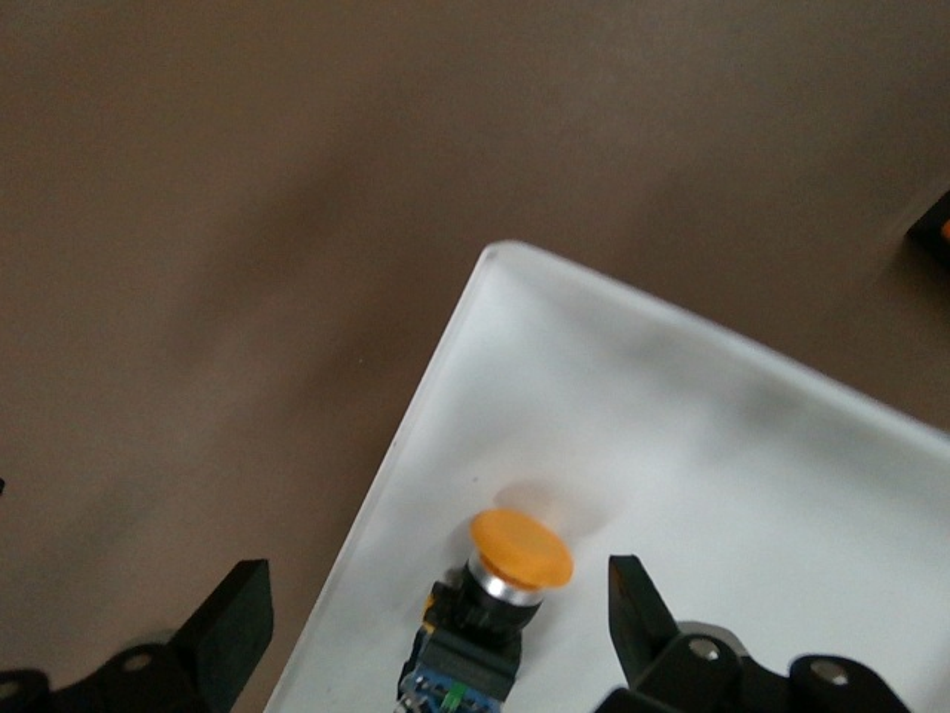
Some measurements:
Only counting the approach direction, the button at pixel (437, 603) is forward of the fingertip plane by 7 centimeters.
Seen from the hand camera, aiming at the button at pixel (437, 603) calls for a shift down.
